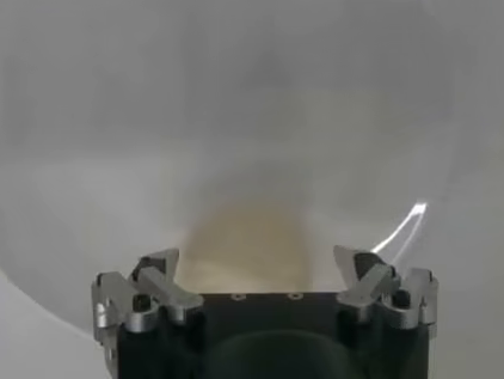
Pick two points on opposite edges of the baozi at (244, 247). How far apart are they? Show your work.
Actual span ≈ 8.5 cm
Edges: (180, 247), (308, 247)
Span in pixels = 308 - 180 = 128 px
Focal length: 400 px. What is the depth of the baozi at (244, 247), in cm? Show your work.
Distance = focal length × actual span / span in pixels = 400 × 8.5 / 128 = 26.6 cm
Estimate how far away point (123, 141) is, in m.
0.245
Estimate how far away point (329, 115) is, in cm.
26.4
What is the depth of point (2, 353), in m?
0.246
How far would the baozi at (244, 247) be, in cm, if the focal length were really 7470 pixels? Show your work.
Distance = focal length × actual span / span in pixels = 7470 × 8.5 / 128 = 496.1 cm
